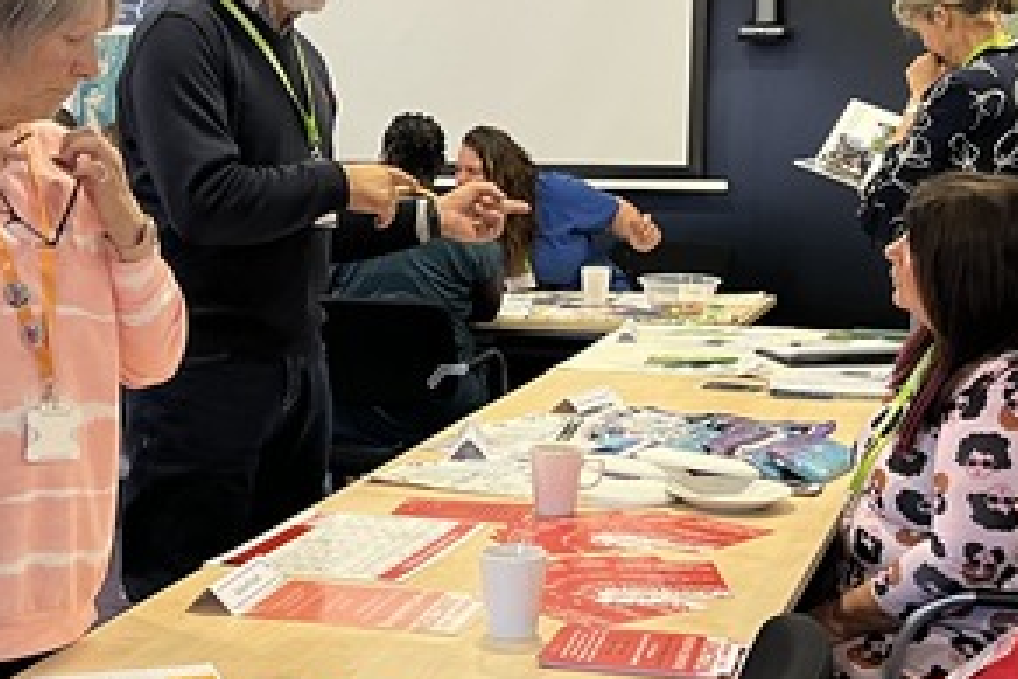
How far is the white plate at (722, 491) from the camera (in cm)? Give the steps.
Endpoints: (668, 492), (792, 495)
Actual span: about 18.7 cm
Apparent span = sqrt((792 - 668)^2 + (495 - 492)^2) = 124 px
Focal length: about 2040 px
Depth = focal length * actual span / apparent span = 2040 * 18.7 / 124 = 307.6 cm
